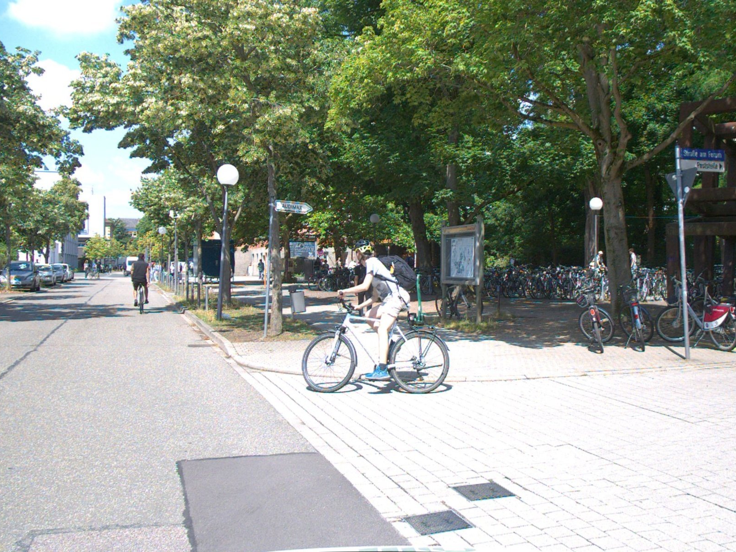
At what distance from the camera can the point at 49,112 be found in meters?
21.2

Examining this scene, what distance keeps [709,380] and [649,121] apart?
31.7 meters

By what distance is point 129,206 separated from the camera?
4890 cm

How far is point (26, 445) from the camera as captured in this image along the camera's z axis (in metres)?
6.19

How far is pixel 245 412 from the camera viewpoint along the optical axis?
7843mm

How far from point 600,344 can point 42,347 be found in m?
9.93

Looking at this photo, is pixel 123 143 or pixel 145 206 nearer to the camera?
pixel 123 143

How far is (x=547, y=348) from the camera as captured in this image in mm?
12050

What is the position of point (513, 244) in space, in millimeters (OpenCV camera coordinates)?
(9246, -1882, 47022)

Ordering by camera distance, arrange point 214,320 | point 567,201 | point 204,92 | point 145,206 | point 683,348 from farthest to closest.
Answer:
point 145,206, point 567,201, point 214,320, point 204,92, point 683,348

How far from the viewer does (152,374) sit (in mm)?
10462

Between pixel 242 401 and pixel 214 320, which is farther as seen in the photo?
pixel 214 320

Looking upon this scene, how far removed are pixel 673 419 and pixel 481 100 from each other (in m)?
9.96

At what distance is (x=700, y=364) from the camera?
389 inches

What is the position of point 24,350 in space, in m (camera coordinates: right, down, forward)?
(-6.11, 1.27, 13.29)

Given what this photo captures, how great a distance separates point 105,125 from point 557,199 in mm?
32875

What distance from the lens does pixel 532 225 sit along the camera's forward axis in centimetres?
5097

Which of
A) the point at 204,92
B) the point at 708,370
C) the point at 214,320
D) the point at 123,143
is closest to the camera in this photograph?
the point at 708,370

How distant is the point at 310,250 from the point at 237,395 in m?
62.9

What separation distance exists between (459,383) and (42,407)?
4536 mm

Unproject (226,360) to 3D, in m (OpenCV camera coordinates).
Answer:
(-2.34, 1.33, 12.28)

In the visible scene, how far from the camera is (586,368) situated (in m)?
9.79

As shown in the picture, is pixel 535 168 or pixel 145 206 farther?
pixel 145 206
